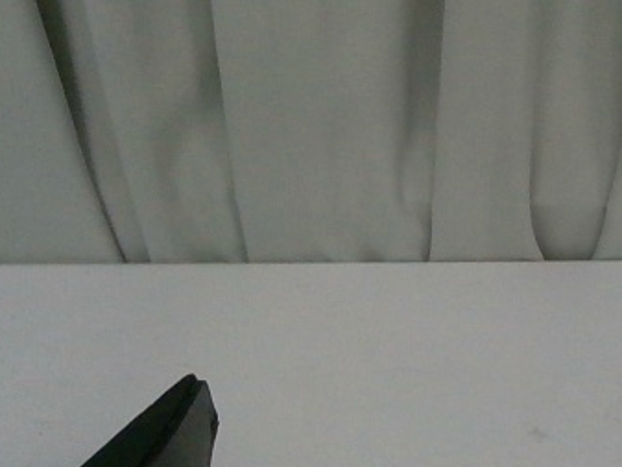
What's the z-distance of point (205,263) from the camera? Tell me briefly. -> Looking through the camera, point (205,263) is about 599 mm away.
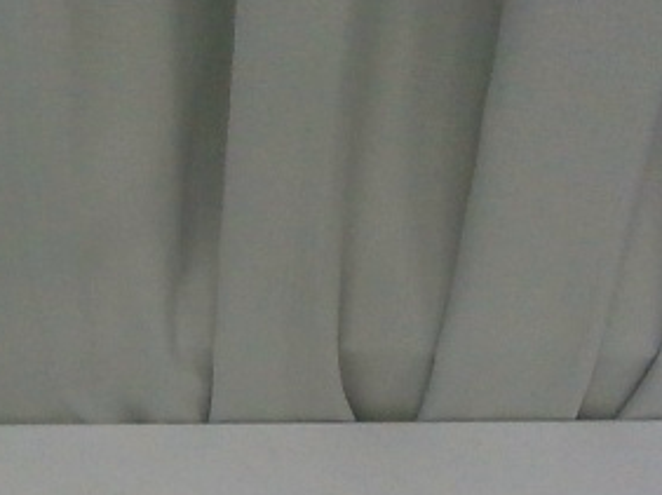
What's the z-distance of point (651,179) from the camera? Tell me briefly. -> Looking through the camera, point (651,179) is about 506 mm away.
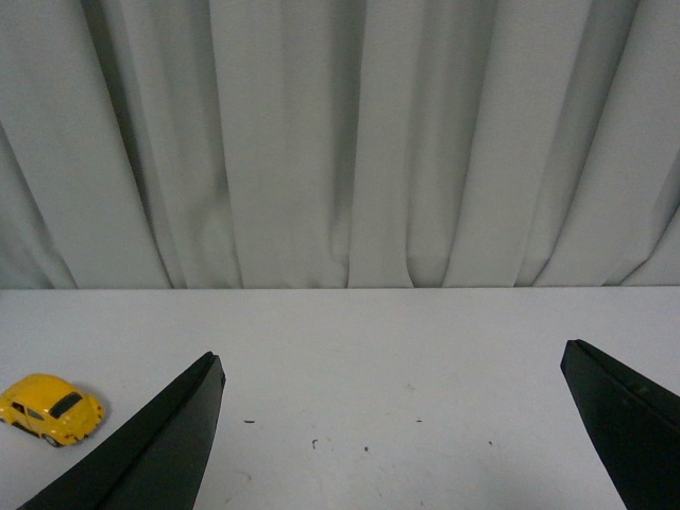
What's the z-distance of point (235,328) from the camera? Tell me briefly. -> Looking through the camera, point (235,328) is about 508 mm away.
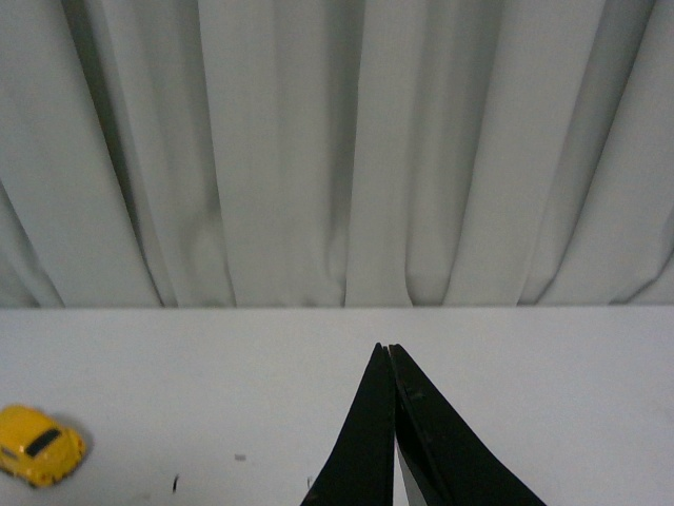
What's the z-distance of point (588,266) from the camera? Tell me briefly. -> Looking through the camera, point (588,266) is about 494 mm away.
